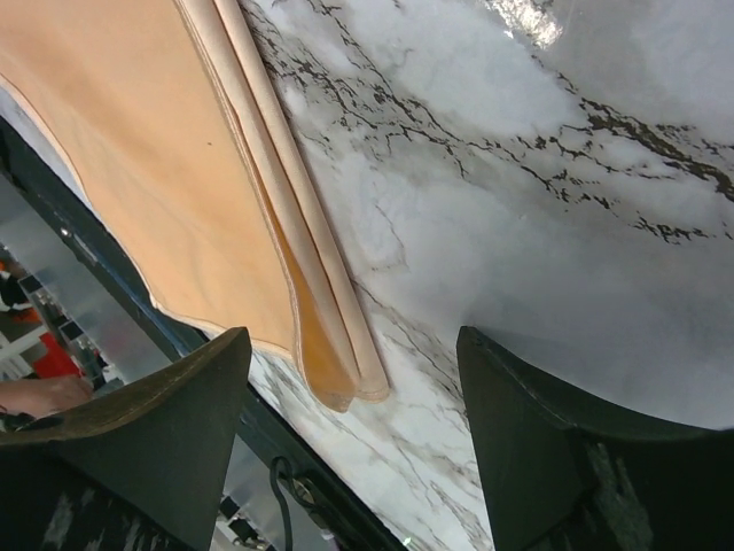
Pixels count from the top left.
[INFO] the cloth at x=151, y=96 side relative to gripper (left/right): left
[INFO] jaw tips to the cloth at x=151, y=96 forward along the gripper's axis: 4.0 inches
